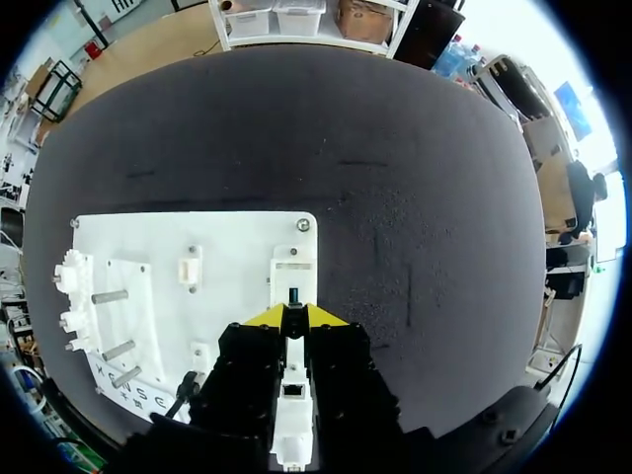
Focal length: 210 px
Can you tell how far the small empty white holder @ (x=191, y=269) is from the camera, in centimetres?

13.2cm

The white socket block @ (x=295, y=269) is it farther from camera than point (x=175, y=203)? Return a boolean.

False

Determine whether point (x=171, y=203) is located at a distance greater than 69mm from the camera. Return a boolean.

True

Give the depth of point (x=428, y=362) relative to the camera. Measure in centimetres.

15.1cm

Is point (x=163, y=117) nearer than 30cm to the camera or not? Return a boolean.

True

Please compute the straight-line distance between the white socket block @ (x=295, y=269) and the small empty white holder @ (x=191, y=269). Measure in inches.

3.0in

